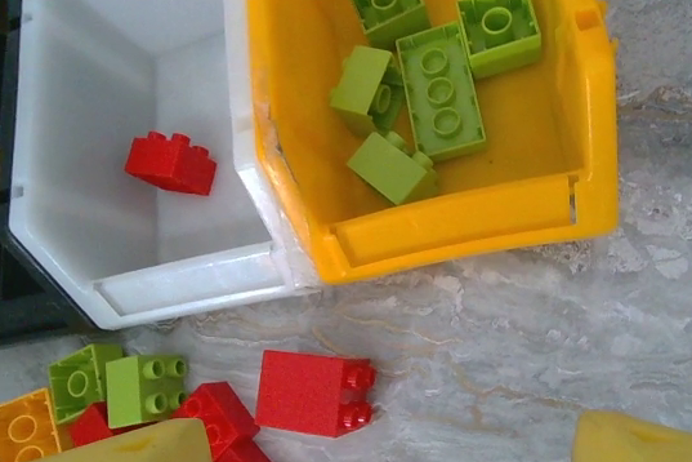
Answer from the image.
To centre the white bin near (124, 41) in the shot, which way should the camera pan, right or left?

Left

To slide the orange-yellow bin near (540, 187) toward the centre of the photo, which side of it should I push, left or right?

Right

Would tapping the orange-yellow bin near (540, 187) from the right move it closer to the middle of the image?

Yes

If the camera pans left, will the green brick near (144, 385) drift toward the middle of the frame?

Yes

